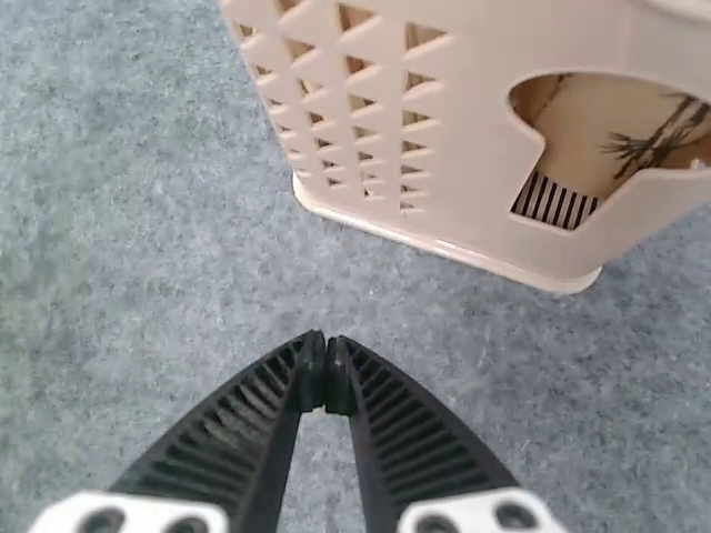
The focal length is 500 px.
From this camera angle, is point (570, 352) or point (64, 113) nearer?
point (570, 352)

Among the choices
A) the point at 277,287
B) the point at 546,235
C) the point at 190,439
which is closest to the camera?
the point at 190,439

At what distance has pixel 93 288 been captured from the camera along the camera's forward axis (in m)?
0.236

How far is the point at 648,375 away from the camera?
7.68 inches

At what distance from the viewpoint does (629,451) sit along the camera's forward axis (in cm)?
18.9

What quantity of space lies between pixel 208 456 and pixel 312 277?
0.137 m

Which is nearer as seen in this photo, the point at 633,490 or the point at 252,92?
the point at 633,490

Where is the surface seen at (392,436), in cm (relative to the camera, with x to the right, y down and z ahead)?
(0.8, 3.3, 9.5)

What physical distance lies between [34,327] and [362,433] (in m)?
0.202

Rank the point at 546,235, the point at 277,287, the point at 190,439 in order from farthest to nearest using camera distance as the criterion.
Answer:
the point at 277,287 > the point at 546,235 > the point at 190,439

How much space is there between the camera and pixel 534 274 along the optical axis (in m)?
0.210

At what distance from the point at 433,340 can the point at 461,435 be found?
0.114 metres

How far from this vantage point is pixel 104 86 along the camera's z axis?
0.265m

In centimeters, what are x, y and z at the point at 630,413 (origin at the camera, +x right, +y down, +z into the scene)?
(10.6, 5.8, 19.2)

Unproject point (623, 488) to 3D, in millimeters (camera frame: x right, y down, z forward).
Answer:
(100, 83, 186)

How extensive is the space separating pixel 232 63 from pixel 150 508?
0.760ft

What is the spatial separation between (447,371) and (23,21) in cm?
29.7

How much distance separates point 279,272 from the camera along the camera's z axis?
22.5cm

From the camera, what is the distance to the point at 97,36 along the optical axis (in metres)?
0.274

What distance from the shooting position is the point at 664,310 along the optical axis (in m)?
0.201

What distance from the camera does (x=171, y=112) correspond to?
0.838 feet

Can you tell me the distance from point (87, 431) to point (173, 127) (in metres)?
0.147

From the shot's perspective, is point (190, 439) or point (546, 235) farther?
point (546, 235)
